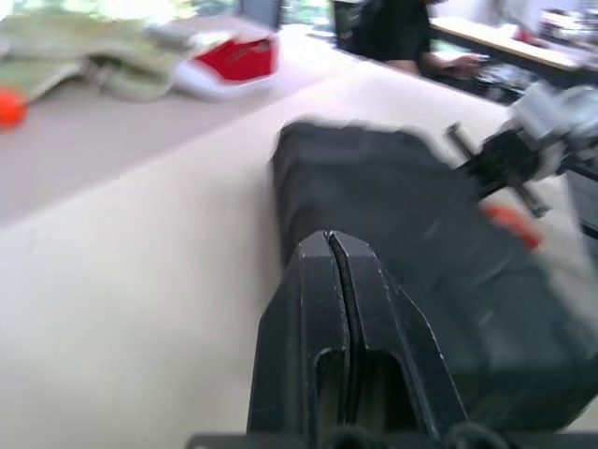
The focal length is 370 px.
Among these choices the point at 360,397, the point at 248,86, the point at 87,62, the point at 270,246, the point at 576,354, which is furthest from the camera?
the point at 248,86

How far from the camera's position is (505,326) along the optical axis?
15.8cm

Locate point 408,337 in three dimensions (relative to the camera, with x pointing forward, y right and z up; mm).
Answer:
(61, 18, -19)

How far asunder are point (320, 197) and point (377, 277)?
144mm

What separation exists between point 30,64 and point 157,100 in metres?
0.11

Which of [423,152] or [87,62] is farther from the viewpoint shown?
[87,62]

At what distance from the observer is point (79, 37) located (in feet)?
1.21

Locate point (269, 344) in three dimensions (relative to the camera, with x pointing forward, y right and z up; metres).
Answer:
(0.060, -0.005, -0.019)

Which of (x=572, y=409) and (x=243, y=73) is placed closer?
(x=572, y=409)

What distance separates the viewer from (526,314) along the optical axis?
0.541 feet

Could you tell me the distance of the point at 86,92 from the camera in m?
0.35

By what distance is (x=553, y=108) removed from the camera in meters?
0.28

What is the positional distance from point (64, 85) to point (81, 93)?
2.1 centimetres

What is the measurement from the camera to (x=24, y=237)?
0.20m

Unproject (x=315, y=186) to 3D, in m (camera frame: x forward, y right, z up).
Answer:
(0.221, 0.010, 0.023)

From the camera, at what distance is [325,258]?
0.242 feet

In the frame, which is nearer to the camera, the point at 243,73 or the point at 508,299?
the point at 508,299

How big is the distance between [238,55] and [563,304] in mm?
421

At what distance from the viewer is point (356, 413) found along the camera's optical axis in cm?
6.4

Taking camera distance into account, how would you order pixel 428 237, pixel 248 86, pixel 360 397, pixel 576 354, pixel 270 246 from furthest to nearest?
1. pixel 248 86
2. pixel 270 246
3. pixel 428 237
4. pixel 576 354
5. pixel 360 397

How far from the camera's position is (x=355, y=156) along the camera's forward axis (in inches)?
10.04

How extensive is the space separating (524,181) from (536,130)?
39 millimetres

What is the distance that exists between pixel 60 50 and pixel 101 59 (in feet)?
0.11
